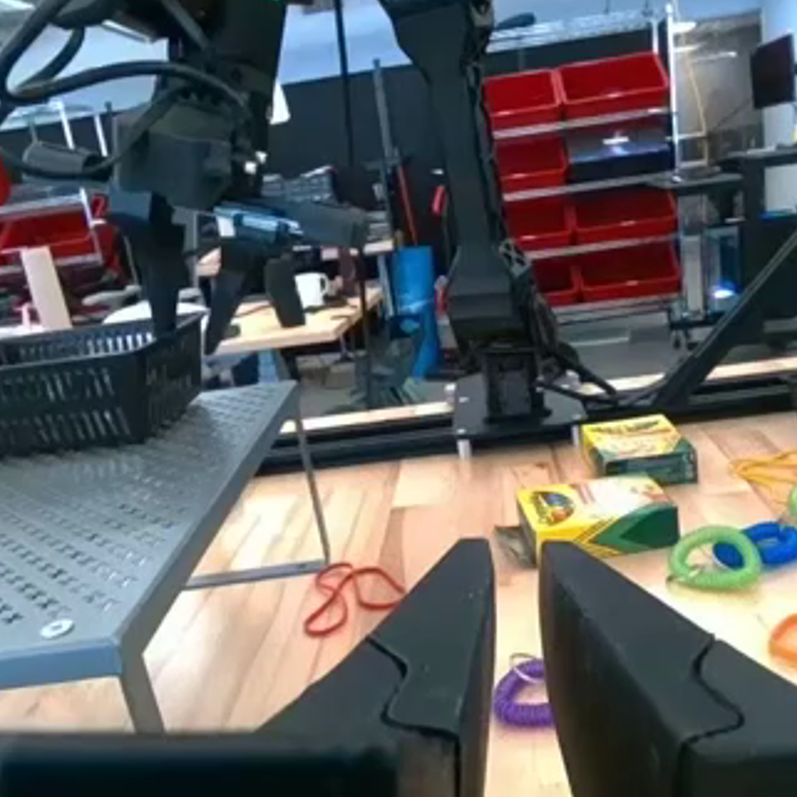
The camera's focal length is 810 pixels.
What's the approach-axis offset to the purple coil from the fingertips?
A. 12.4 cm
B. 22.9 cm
B
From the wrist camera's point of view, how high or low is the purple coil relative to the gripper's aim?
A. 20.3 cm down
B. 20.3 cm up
A
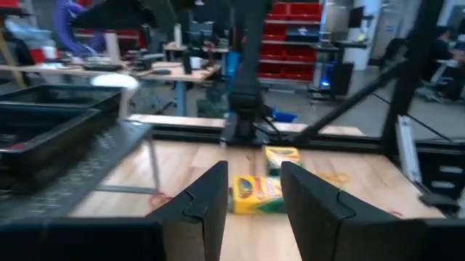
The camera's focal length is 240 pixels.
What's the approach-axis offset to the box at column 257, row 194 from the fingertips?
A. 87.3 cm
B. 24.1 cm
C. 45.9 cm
B
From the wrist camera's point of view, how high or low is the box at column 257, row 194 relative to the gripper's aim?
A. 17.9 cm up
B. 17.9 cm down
B
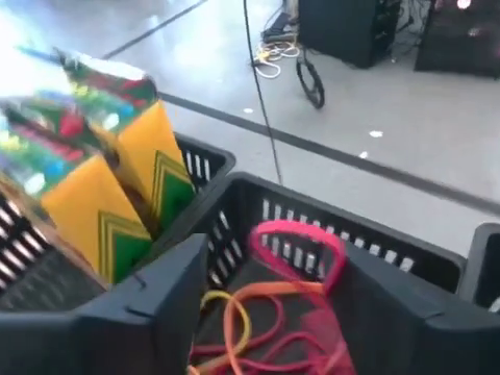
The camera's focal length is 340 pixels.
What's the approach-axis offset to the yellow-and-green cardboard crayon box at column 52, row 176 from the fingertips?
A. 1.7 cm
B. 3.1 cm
A
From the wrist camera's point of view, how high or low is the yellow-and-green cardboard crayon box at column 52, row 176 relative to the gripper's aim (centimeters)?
1.8 cm up
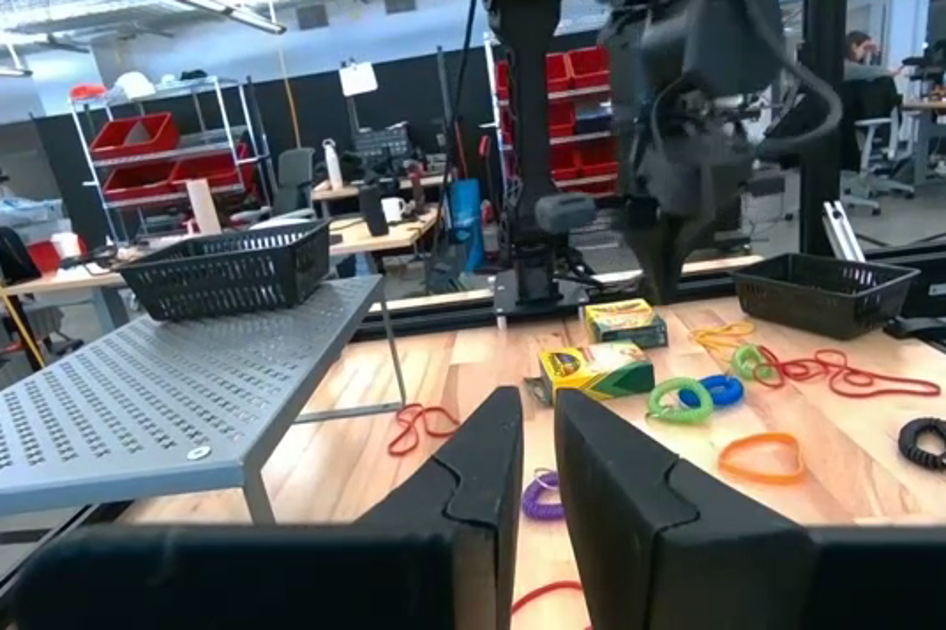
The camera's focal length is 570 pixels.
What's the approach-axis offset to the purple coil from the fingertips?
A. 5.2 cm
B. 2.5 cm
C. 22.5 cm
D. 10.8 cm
C
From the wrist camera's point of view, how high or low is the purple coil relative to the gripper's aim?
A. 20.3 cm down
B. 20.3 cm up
A
